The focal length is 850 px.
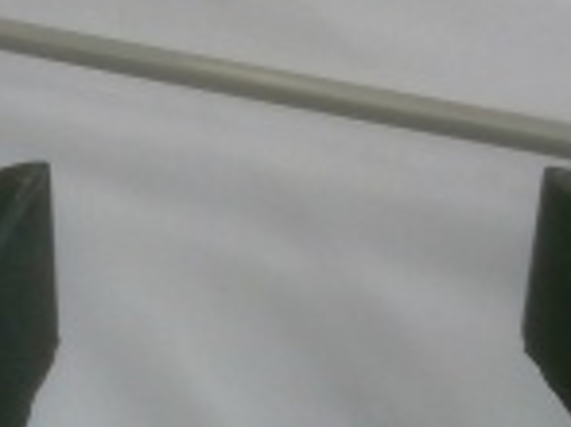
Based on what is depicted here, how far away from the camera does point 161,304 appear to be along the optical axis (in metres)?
0.214

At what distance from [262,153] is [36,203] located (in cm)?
15.0

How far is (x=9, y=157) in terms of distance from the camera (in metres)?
0.240

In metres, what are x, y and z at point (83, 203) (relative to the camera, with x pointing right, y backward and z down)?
(-0.056, -0.232, -0.003)

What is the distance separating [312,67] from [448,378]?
10.2 centimetres

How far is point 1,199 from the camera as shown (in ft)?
0.288

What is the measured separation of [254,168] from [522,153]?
0.241 feet

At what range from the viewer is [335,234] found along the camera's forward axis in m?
0.224

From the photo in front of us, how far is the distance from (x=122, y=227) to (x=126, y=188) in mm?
13

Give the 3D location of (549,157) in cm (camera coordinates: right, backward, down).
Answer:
(7.2, -23.7, -1.6)

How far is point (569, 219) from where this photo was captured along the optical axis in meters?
0.097

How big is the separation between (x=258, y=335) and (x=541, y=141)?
0.096 m

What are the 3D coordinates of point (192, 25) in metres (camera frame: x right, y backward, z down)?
(-0.030, -0.267, -0.061)

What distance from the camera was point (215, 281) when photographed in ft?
0.714

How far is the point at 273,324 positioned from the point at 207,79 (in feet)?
0.271

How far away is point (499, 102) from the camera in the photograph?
24.6 centimetres

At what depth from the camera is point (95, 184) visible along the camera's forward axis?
23.5 cm

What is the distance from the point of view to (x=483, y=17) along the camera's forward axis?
0.265 meters
